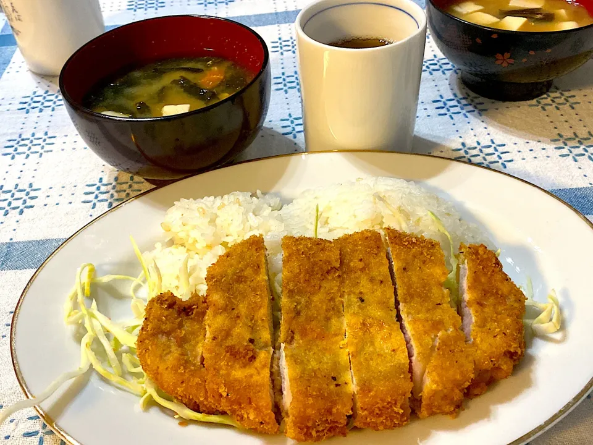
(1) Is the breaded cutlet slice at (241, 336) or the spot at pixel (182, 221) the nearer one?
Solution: breaded cutlet slice at (241, 336)
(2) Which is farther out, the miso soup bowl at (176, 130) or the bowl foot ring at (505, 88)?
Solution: bowl foot ring
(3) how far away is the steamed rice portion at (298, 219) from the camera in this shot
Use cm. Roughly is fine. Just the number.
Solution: 45
